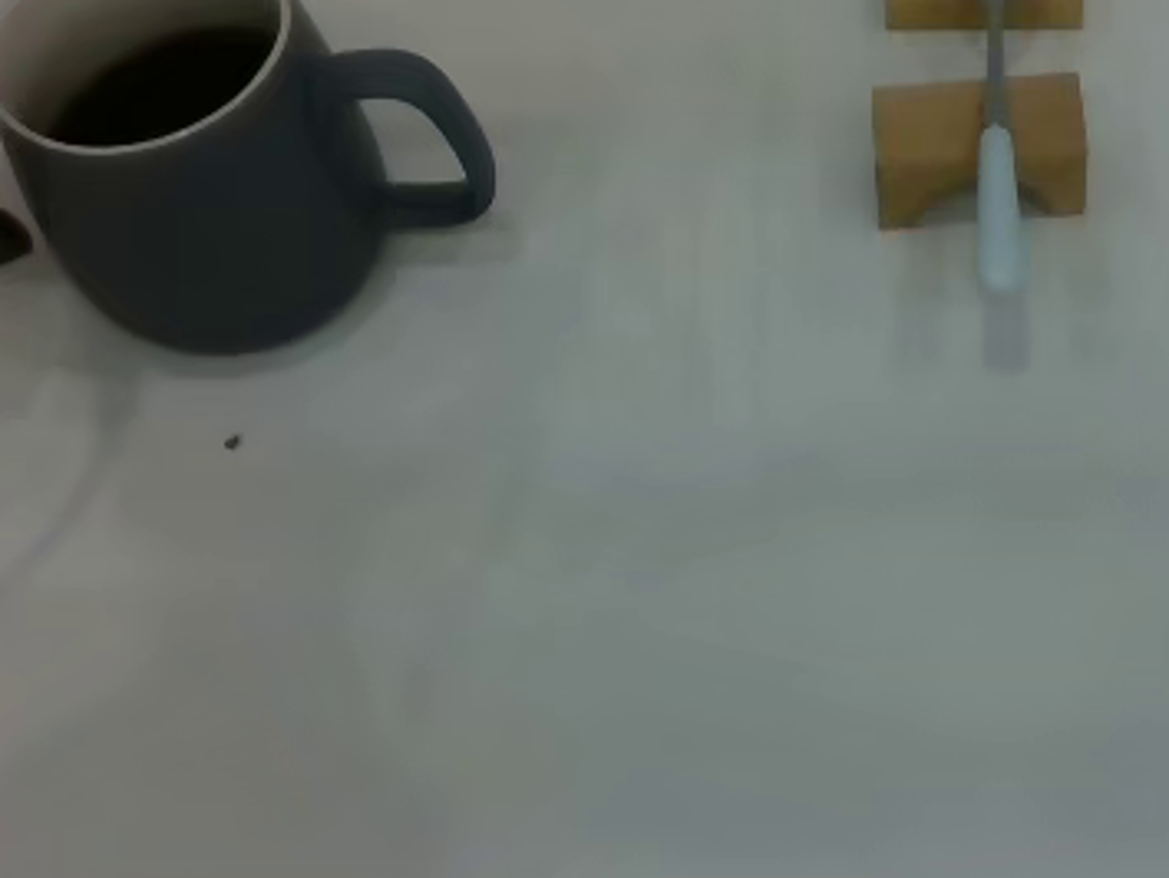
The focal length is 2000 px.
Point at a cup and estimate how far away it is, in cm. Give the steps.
Pixel: (222, 232)
Edges: (51, 243), (328, 52)
Size in pixels = √((328 − 51)² + (243 − 52)²) = 336 px
True size ≈ 9.0 cm
Depth = focal length × true size / size in pixels = 2000 × 9.0 / 336 = 53.6 cm
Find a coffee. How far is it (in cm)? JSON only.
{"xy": [193, 74], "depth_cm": 58.3}
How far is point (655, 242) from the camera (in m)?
0.594
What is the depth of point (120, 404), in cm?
57.0
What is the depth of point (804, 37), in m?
0.631
